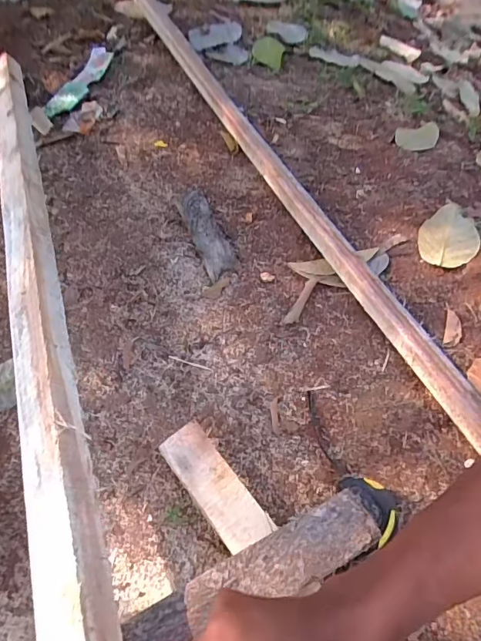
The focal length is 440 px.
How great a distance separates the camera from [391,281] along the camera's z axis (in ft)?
2.376

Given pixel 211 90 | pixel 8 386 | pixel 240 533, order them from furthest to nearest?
pixel 211 90, pixel 8 386, pixel 240 533

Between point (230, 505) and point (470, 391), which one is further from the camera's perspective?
point (470, 391)

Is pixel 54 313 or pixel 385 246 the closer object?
pixel 54 313

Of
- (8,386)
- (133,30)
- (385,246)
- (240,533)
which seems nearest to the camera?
(240,533)

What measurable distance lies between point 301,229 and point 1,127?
0.614m

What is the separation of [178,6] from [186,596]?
140.1 cm

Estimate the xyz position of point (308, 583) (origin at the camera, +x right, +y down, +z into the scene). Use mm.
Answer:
(66, 256, 427)

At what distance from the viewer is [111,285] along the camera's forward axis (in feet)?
2.352

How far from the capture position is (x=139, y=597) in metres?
0.480

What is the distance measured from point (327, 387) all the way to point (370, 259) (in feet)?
0.834

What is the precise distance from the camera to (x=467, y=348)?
65.2 cm

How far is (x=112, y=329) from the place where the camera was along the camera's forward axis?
2.201 ft

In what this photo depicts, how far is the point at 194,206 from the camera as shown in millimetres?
798

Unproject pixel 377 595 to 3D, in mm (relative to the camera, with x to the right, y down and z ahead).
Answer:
(87, 176, 280)

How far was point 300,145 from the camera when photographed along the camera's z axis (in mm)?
921

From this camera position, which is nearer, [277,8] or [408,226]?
[408,226]

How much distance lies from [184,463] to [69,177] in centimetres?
63.5

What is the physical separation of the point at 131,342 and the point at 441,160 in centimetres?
76.5

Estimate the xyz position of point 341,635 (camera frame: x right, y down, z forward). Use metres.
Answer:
(0.061, 0.191, 0.265)

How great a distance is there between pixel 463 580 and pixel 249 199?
67.8 centimetres

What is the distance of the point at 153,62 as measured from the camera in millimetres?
1091

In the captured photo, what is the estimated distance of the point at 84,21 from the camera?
3.992 ft
